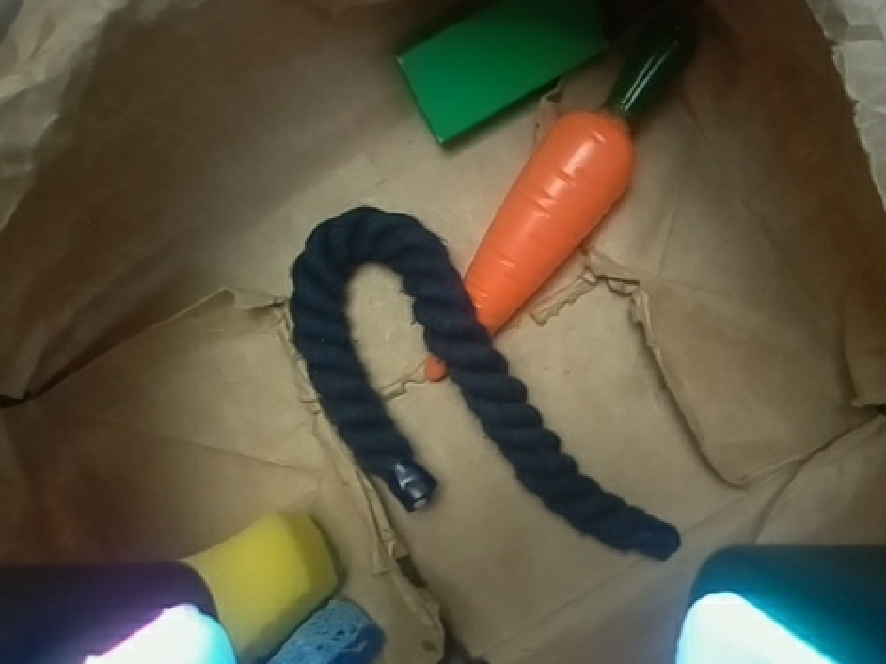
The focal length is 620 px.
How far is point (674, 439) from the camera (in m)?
0.204
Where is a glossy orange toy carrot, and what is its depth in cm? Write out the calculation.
Location: (553, 219)
Edge pixels: (538, 143), (621, 195)
Size in the image = sqrt((621 - 538)^2 + (195 - 143)^2) = 98 px
Actual size ≈ 3.0 cm
Distance from the camera = focal length * actual size / size in the image = 620 * 3.0 / 98 = 19.0 cm
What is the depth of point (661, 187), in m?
0.202
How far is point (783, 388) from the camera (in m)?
0.199
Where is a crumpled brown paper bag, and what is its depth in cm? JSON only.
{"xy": [766, 380], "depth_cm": 20.0}
